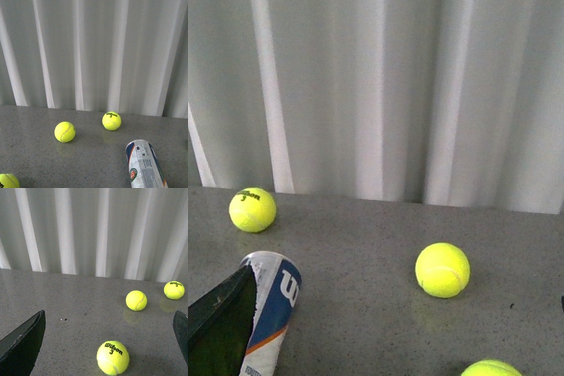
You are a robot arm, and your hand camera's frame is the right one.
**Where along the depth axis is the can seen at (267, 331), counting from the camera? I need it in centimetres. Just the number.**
34.7

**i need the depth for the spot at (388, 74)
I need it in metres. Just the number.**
0.550

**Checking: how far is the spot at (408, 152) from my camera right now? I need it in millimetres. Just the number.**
647

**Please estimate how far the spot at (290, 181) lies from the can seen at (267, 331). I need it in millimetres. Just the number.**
363

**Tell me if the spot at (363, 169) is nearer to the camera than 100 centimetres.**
yes

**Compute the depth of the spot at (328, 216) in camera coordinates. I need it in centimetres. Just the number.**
63.1

